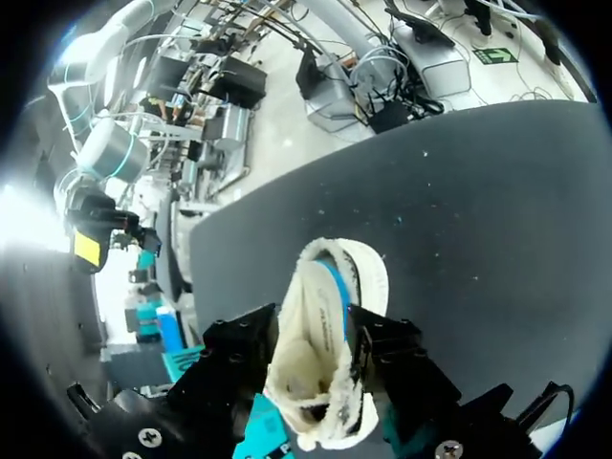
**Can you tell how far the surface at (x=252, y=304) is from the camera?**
31.4 cm

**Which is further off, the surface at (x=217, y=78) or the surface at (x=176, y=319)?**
The surface at (x=217, y=78)

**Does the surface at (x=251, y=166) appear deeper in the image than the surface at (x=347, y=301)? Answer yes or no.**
Yes

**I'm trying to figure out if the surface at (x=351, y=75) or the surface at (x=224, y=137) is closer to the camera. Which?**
The surface at (x=351, y=75)

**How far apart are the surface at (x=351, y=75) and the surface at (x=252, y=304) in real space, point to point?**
85.3 cm

